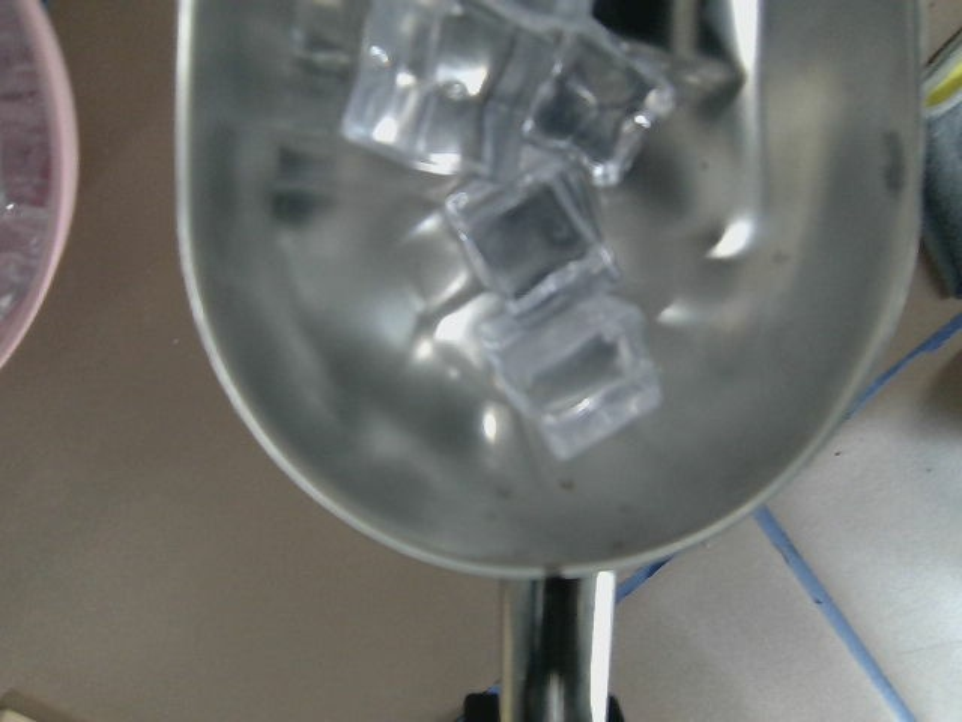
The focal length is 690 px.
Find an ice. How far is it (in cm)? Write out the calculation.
Location: (576, 369)
Edges: (511, 399), (643, 333)
Apparent size = sqrt((643 - 511)^2 + (399 - 333)^2) = 148 px
Physical size ≈ 2.7 cm
Distance from the camera = focal length * physical size / apparent size = 690 * 2.7 / 148 = 12.6 cm
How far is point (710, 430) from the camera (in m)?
0.121
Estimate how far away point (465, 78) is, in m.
0.131
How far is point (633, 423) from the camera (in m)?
0.121
